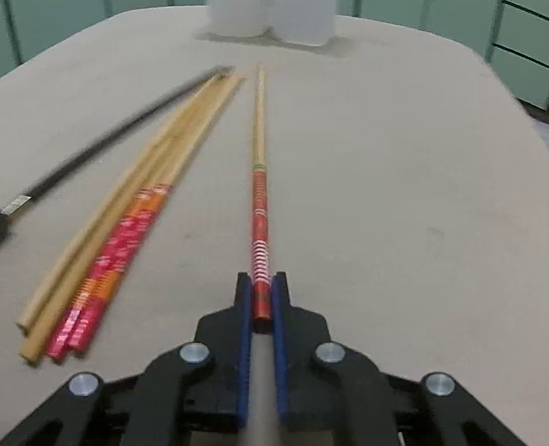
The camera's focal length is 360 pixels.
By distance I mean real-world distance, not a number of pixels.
Euclidean point (141, 187)–point (113, 390):
5 inches.
measured depth of point (97, 251):
5 inches.
Euclidean point (97, 251)–point (45, 139):
5 inches.
point (45, 139) distance from lens:
8 inches.
depth of point (253, 5):
13 inches.
depth to point (141, 187):
7 inches.
